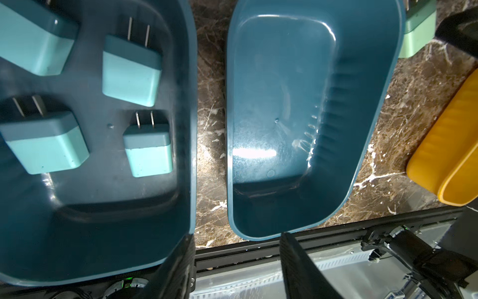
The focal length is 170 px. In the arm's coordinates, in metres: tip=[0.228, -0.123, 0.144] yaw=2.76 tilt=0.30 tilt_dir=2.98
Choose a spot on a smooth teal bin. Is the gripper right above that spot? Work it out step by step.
Smooth teal bin: pixel (312, 53)
Going straight down, the gripper lands at: (205, 147)
Offset right in the picture ≈ 0.134 m
Offset up in the picture ≈ 0.100 m
Picture right, in the arm's axes = (cos(yaw), sin(yaw)) = (cos(2.76), sin(2.76)) = (-0.928, 0.372)
Picture up, in the arm's axes = (-sin(yaw), cos(yaw)) = (-0.372, -0.928)
Move = offset right × picture right + offset up × picture up = 0.134 × (-0.928, 0.372) + 0.100 × (-0.372, -0.928) = (-0.162, -0.043) m
New position = tip + move = (0.228, -0.123) + (-0.162, -0.043) = (0.066, -0.166) m
Length of the move = √((-0.162)² + (-0.043)²) = 0.168 m
Lined up (within 0.02 m)? 0.168 ≥ 0.02, so no
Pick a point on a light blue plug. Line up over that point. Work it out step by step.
Light blue plug: pixel (37, 34)
Going straight down, the gripper lands at: (205, 147)
Offset right in the picture ≈ -0.110 m
Offset up in the picture ≈ 0.105 m
Picture right, in the arm's axes = (cos(yaw), sin(yaw)) = (cos(2.76), sin(2.76)) = (-0.928, 0.372)
Picture up, in the arm's axes = (-sin(yaw), cos(yaw)) = (-0.372, -0.928)
Move = offset right × picture right + offset up × picture up = -0.110 × (-0.928, 0.372) + 0.105 × (-0.372, -0.928) = (0.063, -0.138) m
New position = tip + move = (0.228, -0.123) + (0.063, -0.138) = (0.291, -0.261) m
Length of the move = √(0.063² + (-0.138)²) = 0.152 m
Lined up already (within 0.02 m)? 0.152 ≥ 0.02, so no
